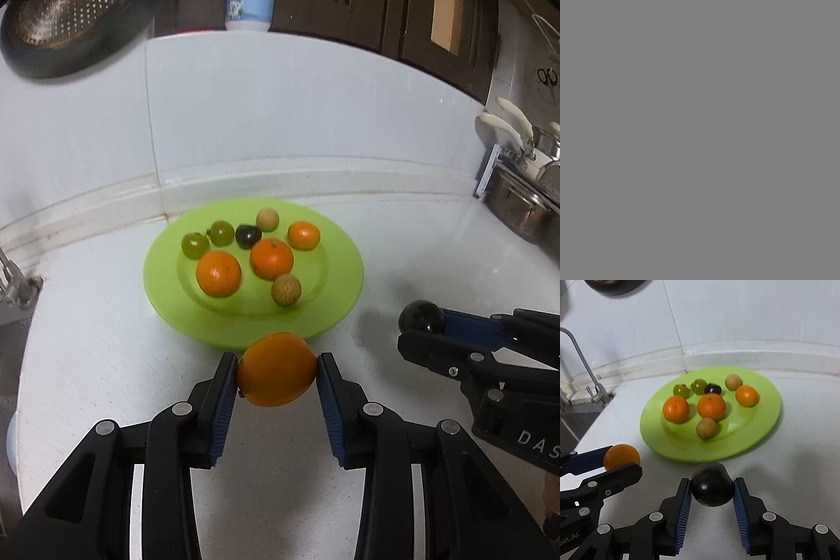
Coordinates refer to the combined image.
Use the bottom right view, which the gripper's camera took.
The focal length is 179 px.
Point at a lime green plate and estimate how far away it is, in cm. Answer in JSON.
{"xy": [767, 421], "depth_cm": 21.9}
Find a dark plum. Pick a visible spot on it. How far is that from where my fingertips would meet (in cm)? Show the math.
Where the fingertips would meet: at (713, 483), depth ≈ 12.9 cm
Dark plum: at (712, 484), depth ≈ 10.3 cm
Forward = object depth − fingertip depth = 10.3 − 12.9 = -2.6 cm
Right of the fingertips ≈ -0.1 cm
Down from the fingertips ≈ -0.7 cm
Straight-line distance = √(forward² + right² + down²) = √((-2.6)² + (-0.1)² + (-0.7)²) = 2.7 cm
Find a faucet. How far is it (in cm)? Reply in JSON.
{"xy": [586, 366], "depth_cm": 32.9}
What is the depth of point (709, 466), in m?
0.11
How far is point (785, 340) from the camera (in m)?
0.29
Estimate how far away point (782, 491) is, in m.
0.17
